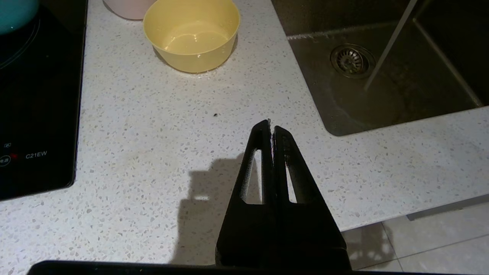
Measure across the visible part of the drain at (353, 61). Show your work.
Physical size: about 10.7 cm
Edges: (332, 51), (371, 70)
Apparent size = sqrt((371 - 332)^2 + (70 - 51)^2) = 43 px
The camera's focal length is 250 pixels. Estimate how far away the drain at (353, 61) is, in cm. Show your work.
Depth = focal length * physical size / apparent size = 250 * 10.7 / 43 = 62.2 cm
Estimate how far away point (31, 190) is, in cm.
25.0
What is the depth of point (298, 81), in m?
0.326
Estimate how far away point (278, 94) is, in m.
0.316
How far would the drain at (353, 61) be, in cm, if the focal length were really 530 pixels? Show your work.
Depth = focal length * physical size / apparent size = 530 * 10.7 / 43 = 131.9 cm
